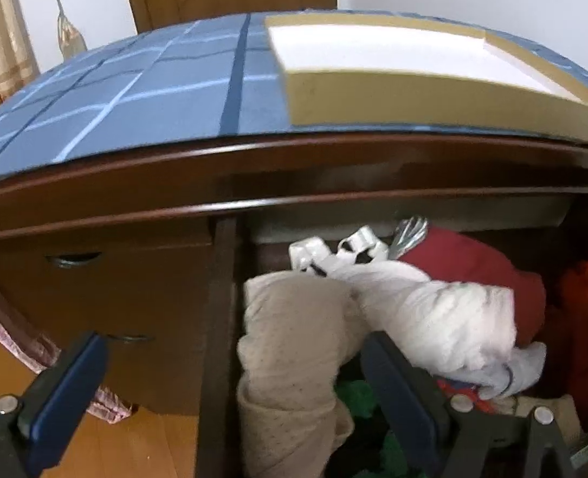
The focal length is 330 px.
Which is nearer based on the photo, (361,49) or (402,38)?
(361,49)

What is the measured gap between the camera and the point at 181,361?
460mm

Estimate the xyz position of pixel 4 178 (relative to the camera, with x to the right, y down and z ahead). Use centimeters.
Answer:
(-19.5, -4.4, 16.0)

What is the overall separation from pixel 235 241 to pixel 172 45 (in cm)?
32.5

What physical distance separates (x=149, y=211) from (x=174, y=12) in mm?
1259

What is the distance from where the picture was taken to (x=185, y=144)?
0.540 feet

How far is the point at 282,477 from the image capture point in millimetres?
129

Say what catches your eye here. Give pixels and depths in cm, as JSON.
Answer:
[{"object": "beige dotted garment", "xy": [291, 360], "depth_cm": 15.7}, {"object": "dark wooden drawer", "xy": [212, 360], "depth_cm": 15.4}]

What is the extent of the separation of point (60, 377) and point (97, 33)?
137.6 cm

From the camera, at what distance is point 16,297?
32.8 cm

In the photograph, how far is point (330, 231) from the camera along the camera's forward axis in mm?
307

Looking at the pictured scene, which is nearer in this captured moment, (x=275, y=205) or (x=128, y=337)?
(x=275, y=205)

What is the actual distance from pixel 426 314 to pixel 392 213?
0.132m

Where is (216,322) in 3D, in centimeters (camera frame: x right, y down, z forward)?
(-4.1, 4.5, 17.0)

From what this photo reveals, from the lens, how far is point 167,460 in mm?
640

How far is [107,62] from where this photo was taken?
1.215ft

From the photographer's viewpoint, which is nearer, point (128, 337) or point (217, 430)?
point (217, 430)

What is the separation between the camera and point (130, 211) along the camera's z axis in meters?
0.199
